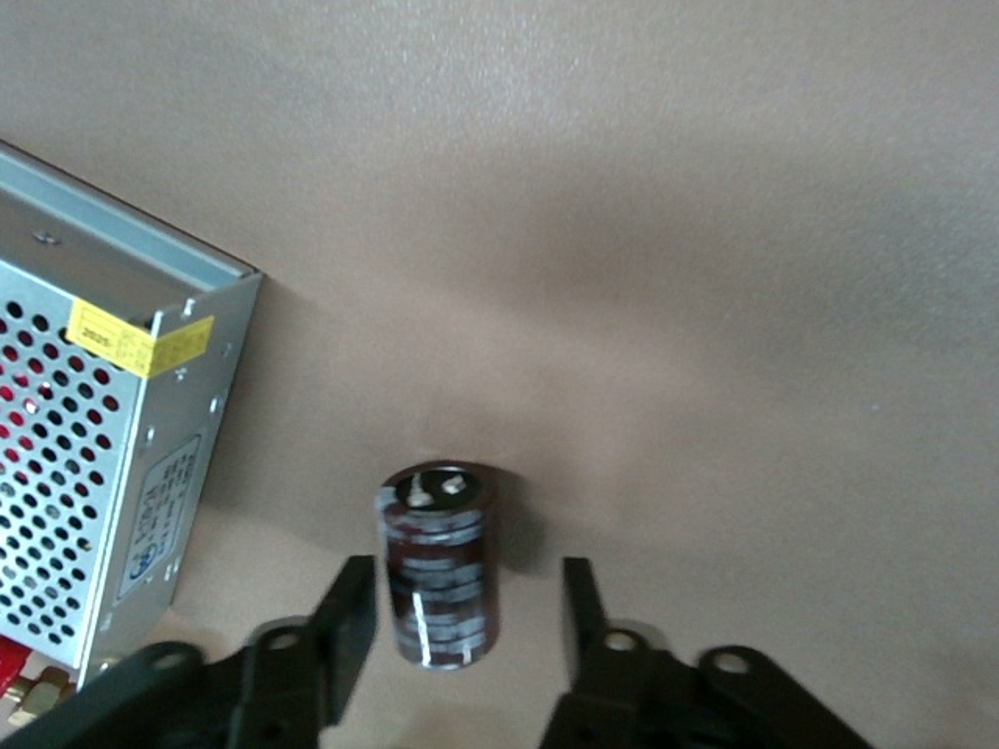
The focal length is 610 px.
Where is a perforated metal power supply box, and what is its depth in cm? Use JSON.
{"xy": [94, 453], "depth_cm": 13.5}
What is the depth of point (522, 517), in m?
0.167
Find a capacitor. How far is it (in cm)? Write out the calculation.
Position in the image: (440, 565)
Edge pixels: (437, 461), (437, 670)
Apparent size = 670 - 461 = 209 px
Physical size ≈ 5.2 cm
Depth = focal length * physical size / apparent size = 610 * 5.2 / 209 = 15.2 cm
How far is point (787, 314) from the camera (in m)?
0.136
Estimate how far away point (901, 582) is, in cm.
15.4
